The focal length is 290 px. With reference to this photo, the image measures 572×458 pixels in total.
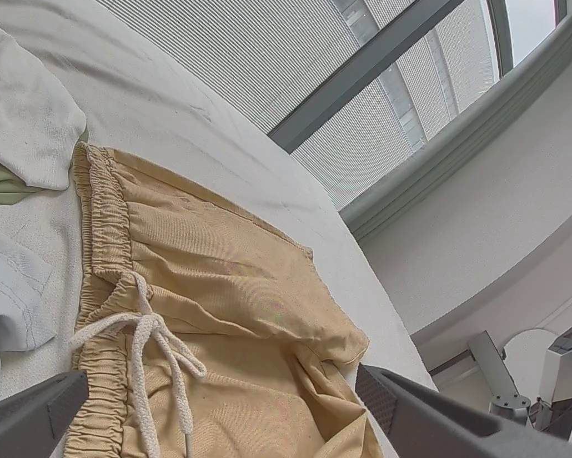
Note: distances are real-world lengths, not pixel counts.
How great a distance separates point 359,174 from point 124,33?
152.9cm

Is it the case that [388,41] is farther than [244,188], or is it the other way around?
[388,41]

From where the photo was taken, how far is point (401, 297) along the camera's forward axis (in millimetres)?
1978

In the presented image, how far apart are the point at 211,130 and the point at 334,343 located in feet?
1.617

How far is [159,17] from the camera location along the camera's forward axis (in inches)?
33.66

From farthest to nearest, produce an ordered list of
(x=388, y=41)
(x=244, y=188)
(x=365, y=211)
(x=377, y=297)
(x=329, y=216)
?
1. (x=365, y=211)
2. (x=388, y=41)
3. (x=329, y=216)
4. (x=377, y=297)
5. (x=244, y=188)

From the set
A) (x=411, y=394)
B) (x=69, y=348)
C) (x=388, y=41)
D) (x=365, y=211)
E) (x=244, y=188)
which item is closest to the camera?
(x=411, y=394)

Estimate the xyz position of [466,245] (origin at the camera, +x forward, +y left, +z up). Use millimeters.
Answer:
(1858, -1230, -107)

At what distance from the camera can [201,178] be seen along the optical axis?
0.413m

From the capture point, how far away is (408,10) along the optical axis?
1241 millimetres

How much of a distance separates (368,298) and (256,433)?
68.1 cm

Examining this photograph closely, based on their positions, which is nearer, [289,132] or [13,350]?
[13,350]

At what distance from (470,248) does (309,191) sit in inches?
54.28

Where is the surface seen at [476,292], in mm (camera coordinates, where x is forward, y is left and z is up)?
(1758, -1264, -402)

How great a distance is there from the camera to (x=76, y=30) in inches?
14.65

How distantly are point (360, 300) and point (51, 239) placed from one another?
71.1cm

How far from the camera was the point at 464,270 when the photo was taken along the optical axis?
182.8 cm

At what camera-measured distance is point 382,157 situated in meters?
1.803

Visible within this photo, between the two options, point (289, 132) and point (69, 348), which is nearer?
point (69, 348)

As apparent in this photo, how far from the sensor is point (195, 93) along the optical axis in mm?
752

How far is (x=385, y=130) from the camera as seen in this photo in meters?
1.665

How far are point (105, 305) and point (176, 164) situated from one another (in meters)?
0.276

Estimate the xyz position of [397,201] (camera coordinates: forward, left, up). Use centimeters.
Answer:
(198.2, -77.0, 18.5)
